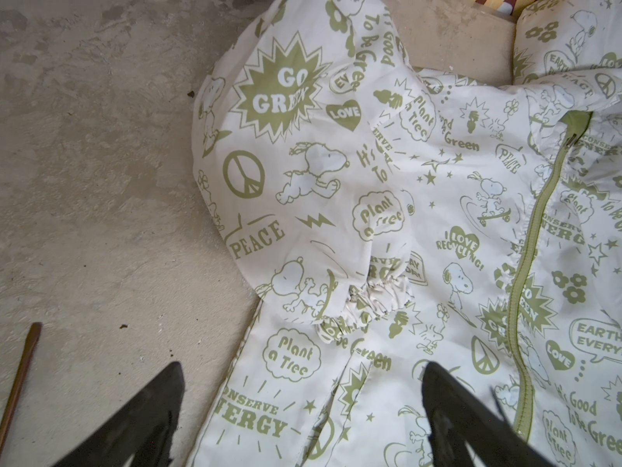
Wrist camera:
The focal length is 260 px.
(1) What is the distance between the camera and point x=569, y=212, in inches? Tell me briefly.
Solution: Estimated at 12.8 inches.
(2) In this picture, how far from the camera is the folded sleeve cuff at x=368, y=301, in inches? Tell me briefly.
Solution: It's roughly 8.0 inches from the lens.
(3) How far into the scene is point x=511, y=167, counting from the camera, in inches? Tell me briefly.
Solution: Looks like 11.8 inches.
(4) closer one? point x=498, y=63 / point x=182, y=98
Tell me briefly.
Solution: It's point x=182, y=98.
(5) Which is the more faraway one, point x=468, y=22 or point x=50, y=380? Tell me briefly.
Solution: Looks like point x=468, y=22.
(6) Need depth of point x=128, y=275 from the camera. Give it in inches. Tell me briefly.
Solution: Depth: 7.5 inches.
(7) What is the distance between point x=468, y=22 and the folded sleeve cuff at x=368, y=301, measured point to point, in inches? Tell me briefly.
Solution: Estimated: 14.6 inches.
